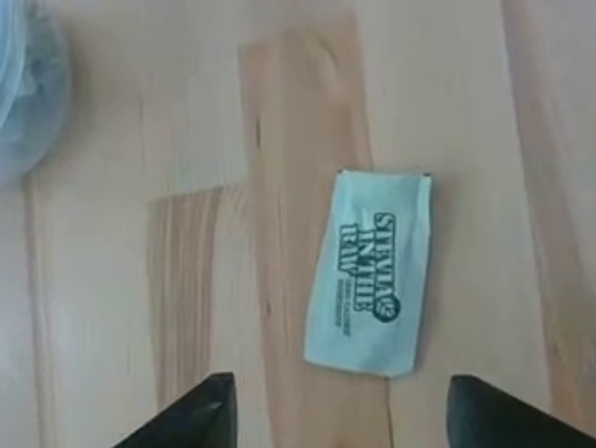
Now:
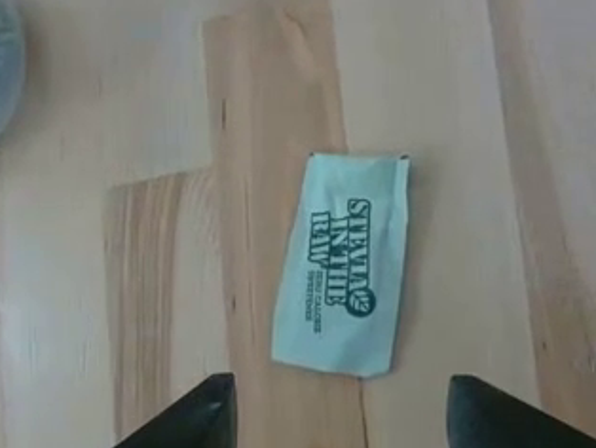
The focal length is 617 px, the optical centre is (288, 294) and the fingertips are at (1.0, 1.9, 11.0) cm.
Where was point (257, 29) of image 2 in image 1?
[289, 54]
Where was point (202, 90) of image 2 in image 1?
[237, 110]
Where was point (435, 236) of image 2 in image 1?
[455, 247]
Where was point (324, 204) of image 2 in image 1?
[352, 217]
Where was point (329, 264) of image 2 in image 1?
[357, 273]
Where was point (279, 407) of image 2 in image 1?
[311, 403]
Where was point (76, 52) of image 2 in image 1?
[118, 73]
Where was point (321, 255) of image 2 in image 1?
[350, 264]
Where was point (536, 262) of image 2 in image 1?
[548, 271]
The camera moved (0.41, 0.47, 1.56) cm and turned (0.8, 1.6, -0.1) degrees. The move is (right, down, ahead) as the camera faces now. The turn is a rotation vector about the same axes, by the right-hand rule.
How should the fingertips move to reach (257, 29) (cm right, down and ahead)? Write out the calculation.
Match in image 1: (289, 54)
Lens distortion: small
Without the rotation = (289, 54) rotated by (-0.8, -1.6, 0.1) degrees = (272, 64)
Shift in y = 64 - 29 = 35 px
Pixels from centre = 64 - 294 = -230 px
Depth = (focal length × move down - pixels from centre × move ahead) / shift = (617 × 0.47 - (-230) × 1.56) / 35 = (289.99 - (-358.8)) / 35 = 648.79 / 35 = 18.5 cm
Right of the camera = (x - centre x) × depth / focal length = (257 - 288) × 18.5 / 617 = -0.9 cm
Down from the camera = (y - centre y) × depth / focal length = (29 - 294) × 18.5 / 617 = -7.9 cm
Offset = (right, down, depth) - fingertips = (-0.9, -7.9, 18.5) - (1.0, 1.9, 11.0) = (-1.9, -9.8, 7.5) cm
Between the fingers? no
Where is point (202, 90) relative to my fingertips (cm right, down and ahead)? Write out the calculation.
Match in image 1: (237, 110)
Lens distortion: small
Without the rotation = (237, 110) rotated by (-0.8, -1.6, 0.1) degrees = (220, 119)
Shift in y = 119 - 90 = 29 px
Pixels from centre = 119 - 294 = -175 px
Depth = (focal length × move down - pixels from centre × move ahead) / shift = (617 × 0.47 - (-175) × 1.56) / 29 = (289.99 - (-273)) / 29 = 562.99 / 29 = 19.4 cm
Right of the camera = (x - centre x) × depth / focal length = (202 - 288) × 19.4 / 617 = -2.7 cm
Down from the camera = (y - centre y) × depth / focal length = (90 - 294) × 19.4 / 617 = -6.4 cm
Offset = (right, down, depth) - fingertips = (-2.7, -6.4, 19.4) - (1.0, 1.9, 11.0) = (-3.7, -8.3, 8.4) cm
Between the fingers? no
